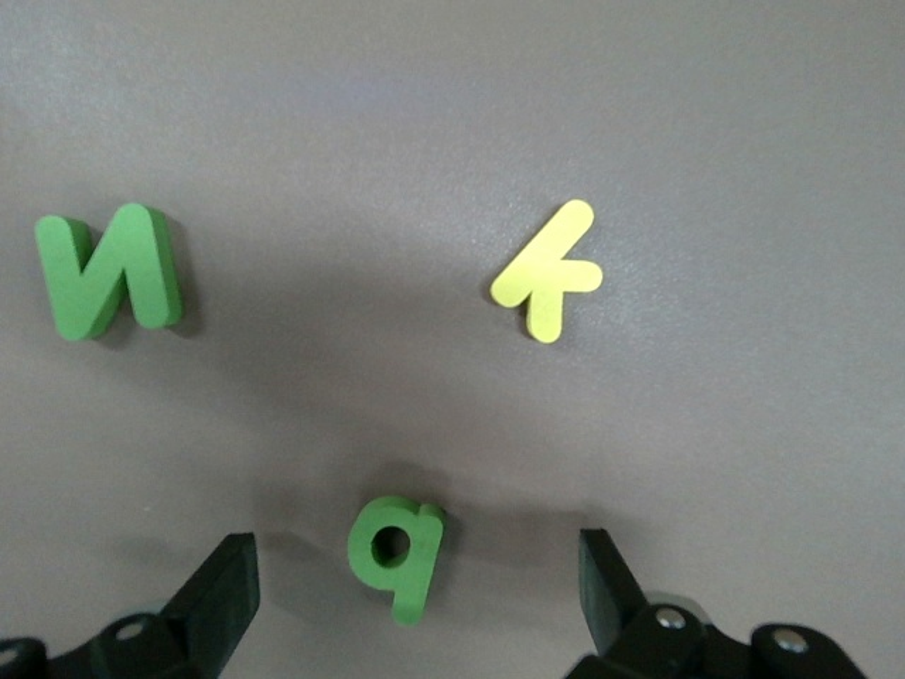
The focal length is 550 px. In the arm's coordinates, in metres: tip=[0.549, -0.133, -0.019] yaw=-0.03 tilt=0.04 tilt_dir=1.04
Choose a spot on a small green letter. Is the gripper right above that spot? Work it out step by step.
Small green letter: pixel (403, 573)
Where the gripper would land: (419, 541)
Error right in the picture ≈ -0.004 m
Error up in the picture ≈ -0.001 m
Picture right, in the arm's axes = (cos(yaw), sin(yaw)) = (cos(-0.03), sin(-0.03)) = (1.000, -0.030)
Picture up, in the arm's axes = (-sin(yaw), cos(yaw)) = (0.030, 1.000)
Move = error right · picture right + error up · picture up = -0.004 · (1.000, -0.030) + (-0.001) · (0.030, 1.000) = (-0.004, -0.001) m
Target = tip + move = (0.549, -0.133) + (-0.004, -0.001) = (0.545, -0.134) m
Length of the move = √((-0.004)² + (-0.001)²) = 0.004 m
Lined up (within 0.02 m)? 0.004 < 0.02, so yes
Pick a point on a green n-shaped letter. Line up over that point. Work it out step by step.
Green n-shaped letter: pixel (130, 262)
Where the gripper would land: (419, 541)
Error right in the picture ≈ -0.070 m
Error up in the picture ≈ 0.082 m
Picture right, in the arm's axes = (cos(yaw), sin(yaw)) = (cos(-0.03), sin(-0.03)) = (1.000, -0.030)
Picture up, in the arm's axes = (-sin(yaw), cos(yaw)) = (0.030, 1.000)
Move = error right · picture right + error up · picture up = -0.070 · (1.000, -0.030) + 0.082 · (0.030, 1.000) = (-0.068, 0.084) m
Target = tip + move = (0.549, -0.133) + (-0.068, 0.084) = (0.481, -0.049) m
Length of the move = √((-0.068)² + 0.084²) = 0.108 m
Lined up before the move (within 0.02 m)? 0.108 ≥ 0.02, so no
